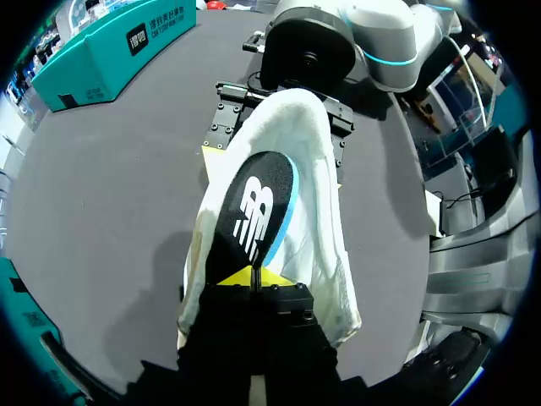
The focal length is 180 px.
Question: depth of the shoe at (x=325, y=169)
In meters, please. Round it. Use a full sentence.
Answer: The range from the camera to the shoe at (x=325, y=169) is 0.10 meters.

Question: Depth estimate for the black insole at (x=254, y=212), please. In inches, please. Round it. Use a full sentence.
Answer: The black insole at (x=254, y=212) appears at a camera distance of 4 inches.

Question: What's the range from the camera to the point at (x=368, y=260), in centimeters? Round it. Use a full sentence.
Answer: The point at (x=368, y=260) sits 19 centimeters from the camera.

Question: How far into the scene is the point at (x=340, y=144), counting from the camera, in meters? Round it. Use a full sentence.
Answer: Looking through the camera, the point at (x=340, y=144) is about 0.15 meters away.

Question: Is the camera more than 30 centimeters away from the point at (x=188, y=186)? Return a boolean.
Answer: False

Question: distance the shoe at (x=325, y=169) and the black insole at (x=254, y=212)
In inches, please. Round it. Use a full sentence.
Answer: The shoe at (x=325, y=169) and the black insole at (x=254, y=212) sit about 2 inches from each other.

